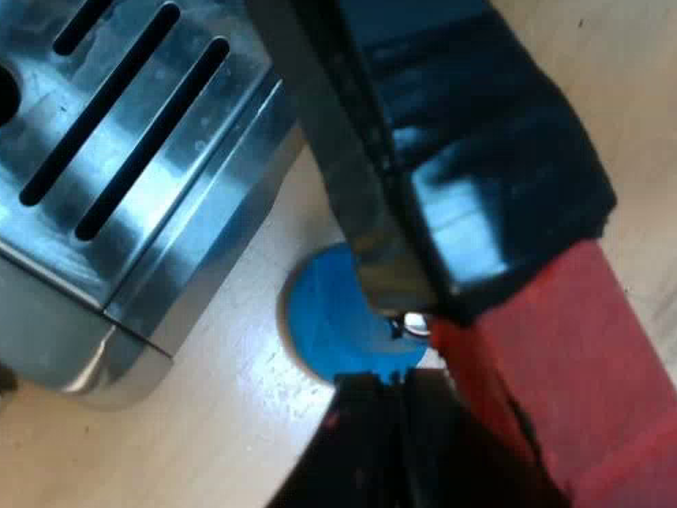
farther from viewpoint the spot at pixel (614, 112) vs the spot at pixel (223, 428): The spot at pixel (614, 112).
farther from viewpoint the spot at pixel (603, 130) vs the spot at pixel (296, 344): The spot at pixel (603, 130).
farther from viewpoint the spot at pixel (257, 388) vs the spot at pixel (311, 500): The spot at pixel (257, 388).
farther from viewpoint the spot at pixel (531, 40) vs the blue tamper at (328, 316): The spot at pixel (531, 40).
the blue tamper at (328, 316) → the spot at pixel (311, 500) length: 17.9 centimeters.
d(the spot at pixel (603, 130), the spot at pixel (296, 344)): 14.8 centimeters.
